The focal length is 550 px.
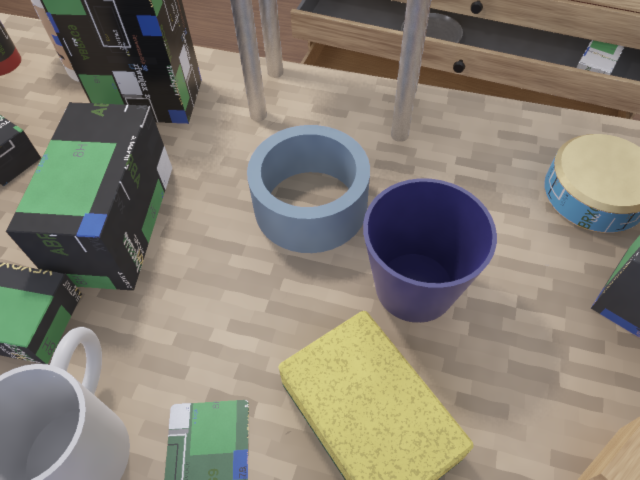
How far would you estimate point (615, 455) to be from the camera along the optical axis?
31.1 cm

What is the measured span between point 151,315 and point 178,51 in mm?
238

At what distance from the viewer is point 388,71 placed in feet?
5.092

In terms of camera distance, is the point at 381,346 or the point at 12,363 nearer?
the point at 381,346

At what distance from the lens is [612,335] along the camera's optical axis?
40.3cm

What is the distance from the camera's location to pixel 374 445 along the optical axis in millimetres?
330

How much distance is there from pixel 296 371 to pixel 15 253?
26.7 cm

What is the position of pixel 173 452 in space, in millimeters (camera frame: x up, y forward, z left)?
(-141, 363, 97)

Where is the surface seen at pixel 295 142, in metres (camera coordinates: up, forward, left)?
(0.082, 0.461, 0.021)

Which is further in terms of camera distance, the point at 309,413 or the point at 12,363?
the point at 12,363

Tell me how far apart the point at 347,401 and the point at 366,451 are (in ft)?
0.105

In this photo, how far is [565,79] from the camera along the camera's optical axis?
1.205 m

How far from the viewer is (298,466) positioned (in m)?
0.357

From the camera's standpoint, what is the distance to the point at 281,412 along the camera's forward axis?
0.377 meters

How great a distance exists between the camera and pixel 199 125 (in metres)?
0.532

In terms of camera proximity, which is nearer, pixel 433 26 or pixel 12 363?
pixel 12 363

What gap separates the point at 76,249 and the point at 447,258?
0.273 meters

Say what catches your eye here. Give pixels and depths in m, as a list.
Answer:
- cup [426,246]: 0.431 m
- mug [53,420]: 0.373 m
